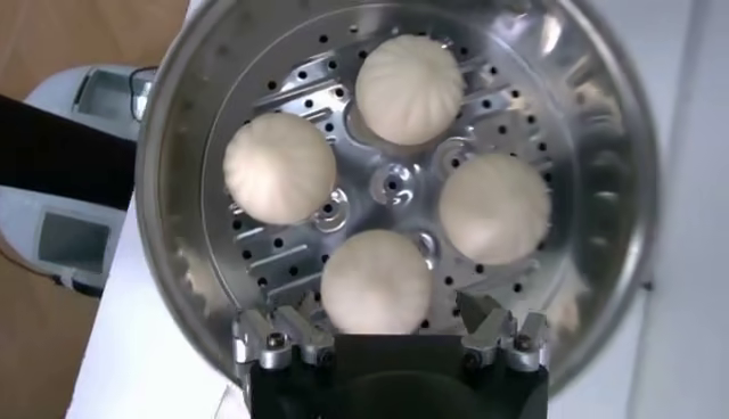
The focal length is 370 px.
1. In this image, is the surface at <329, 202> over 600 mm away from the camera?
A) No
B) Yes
A
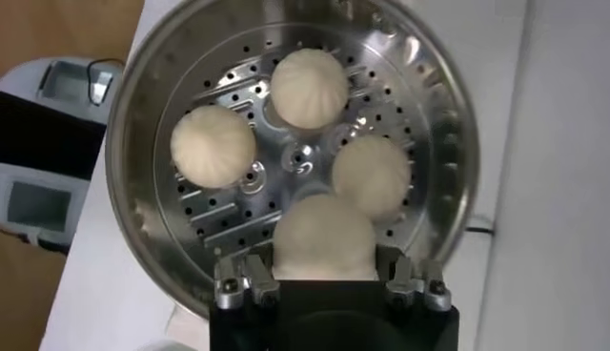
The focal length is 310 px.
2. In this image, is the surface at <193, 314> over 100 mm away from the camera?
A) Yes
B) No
A
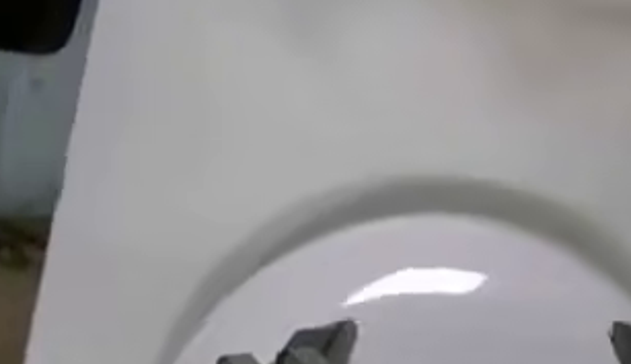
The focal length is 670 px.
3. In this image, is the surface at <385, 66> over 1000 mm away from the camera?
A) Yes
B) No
B
